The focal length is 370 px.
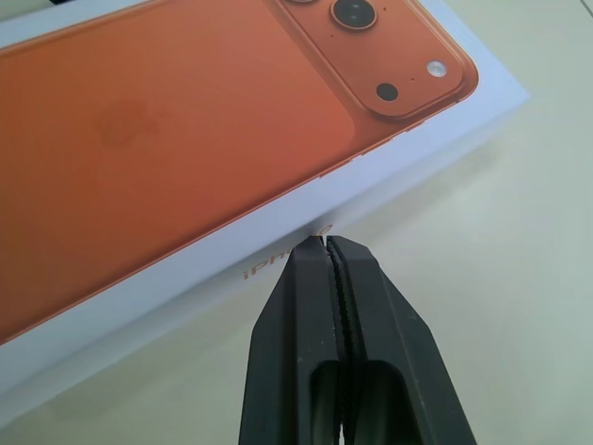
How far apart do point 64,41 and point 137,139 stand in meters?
0.04

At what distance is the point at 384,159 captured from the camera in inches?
4.04

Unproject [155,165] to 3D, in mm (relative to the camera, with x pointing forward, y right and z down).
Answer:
(92, -35, -14)

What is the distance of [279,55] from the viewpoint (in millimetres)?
109

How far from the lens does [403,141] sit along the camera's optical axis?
0.347 feet

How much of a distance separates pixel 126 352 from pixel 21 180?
50 millimetres

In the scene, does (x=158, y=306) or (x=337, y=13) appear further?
(x=337, y=13)

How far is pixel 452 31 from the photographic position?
122 millimetres

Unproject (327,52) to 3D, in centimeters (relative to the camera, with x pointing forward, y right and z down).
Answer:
(11.3, 0.9, -5.2)

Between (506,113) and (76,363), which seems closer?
(76,363)

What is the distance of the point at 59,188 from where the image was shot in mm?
87

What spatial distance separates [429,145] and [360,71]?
3.0cm

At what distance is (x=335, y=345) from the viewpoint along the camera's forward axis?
6.1 centimetres

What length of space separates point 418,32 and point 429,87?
21 millimetres

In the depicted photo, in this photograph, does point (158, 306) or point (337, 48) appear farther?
point (337, 48)

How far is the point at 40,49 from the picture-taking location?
0.10 m

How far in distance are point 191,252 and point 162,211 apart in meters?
0.01

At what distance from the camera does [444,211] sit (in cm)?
15.3

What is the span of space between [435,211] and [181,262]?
0.356 ft

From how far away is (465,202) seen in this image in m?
0.16

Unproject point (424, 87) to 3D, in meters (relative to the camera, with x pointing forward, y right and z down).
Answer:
(0.113, 0.039, -0.041)
